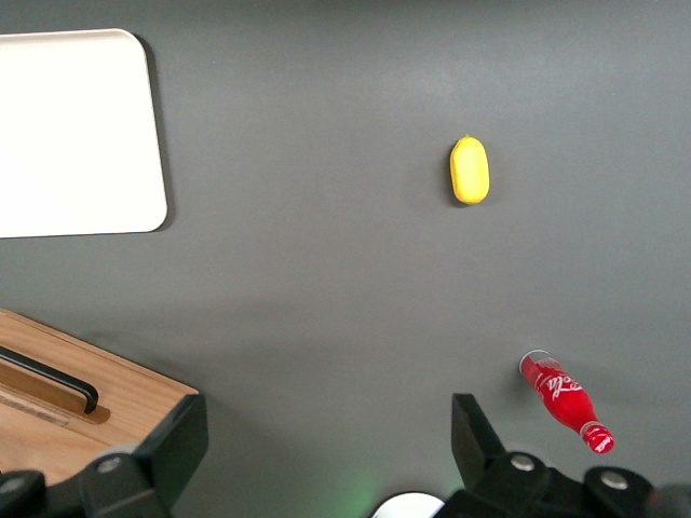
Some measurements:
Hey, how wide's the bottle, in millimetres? About 50 millimetres.
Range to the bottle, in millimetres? That's 511 millimetres.
